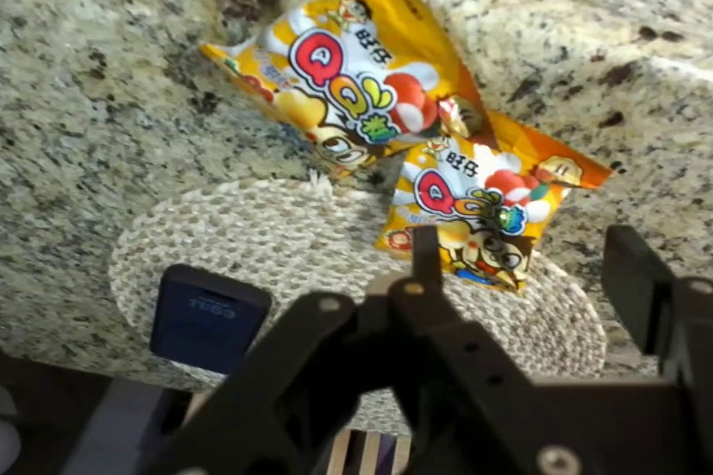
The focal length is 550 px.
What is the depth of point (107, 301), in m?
0.436
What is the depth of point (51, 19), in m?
0.241
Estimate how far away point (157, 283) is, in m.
0.399
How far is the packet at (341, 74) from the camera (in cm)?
23.3
